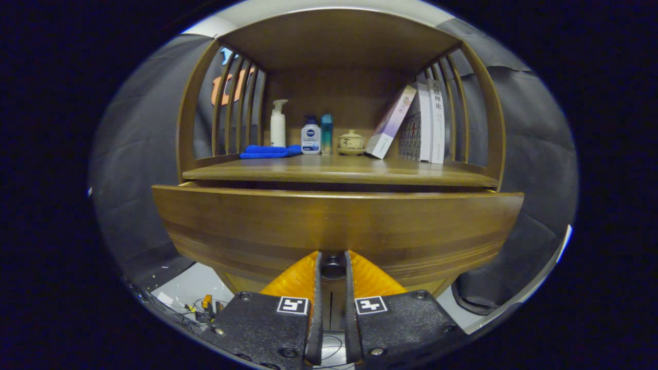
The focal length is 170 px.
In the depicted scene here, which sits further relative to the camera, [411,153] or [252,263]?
[411,153]

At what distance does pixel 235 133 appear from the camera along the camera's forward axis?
37.2cm

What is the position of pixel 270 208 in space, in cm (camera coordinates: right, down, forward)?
(-5.6, 2.1, 13.9)

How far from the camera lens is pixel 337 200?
0.440 feet

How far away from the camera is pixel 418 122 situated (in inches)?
13.52

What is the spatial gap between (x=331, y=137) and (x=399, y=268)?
44.5cm

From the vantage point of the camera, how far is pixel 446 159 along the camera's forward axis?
336mm

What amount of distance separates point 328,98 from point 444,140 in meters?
0.382

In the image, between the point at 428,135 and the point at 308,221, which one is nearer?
the point at 308,221

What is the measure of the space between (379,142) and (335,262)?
0.322 metres

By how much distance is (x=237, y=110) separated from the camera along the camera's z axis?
0.353m

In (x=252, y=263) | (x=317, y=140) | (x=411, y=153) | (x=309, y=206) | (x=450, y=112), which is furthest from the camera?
(x=317, y=140)

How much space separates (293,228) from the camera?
0.473ft

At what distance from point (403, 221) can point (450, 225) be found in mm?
62

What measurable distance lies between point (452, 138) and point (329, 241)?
1.220ft

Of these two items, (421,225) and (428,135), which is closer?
(421,225)

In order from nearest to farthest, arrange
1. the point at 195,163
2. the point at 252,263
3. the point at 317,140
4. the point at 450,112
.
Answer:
1. the point at 252,263
2. the point at 195,163
3. the point at 450,112
4. the point at 317,140

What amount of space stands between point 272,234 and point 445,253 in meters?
0.199

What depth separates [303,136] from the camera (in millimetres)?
477

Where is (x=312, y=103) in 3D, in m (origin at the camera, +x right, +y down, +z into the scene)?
(-0.071, -0.320, 0.476)

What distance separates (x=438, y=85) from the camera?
0.280 m

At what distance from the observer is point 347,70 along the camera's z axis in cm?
42.5

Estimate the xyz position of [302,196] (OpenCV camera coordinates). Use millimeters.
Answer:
(-26, 8, 135)
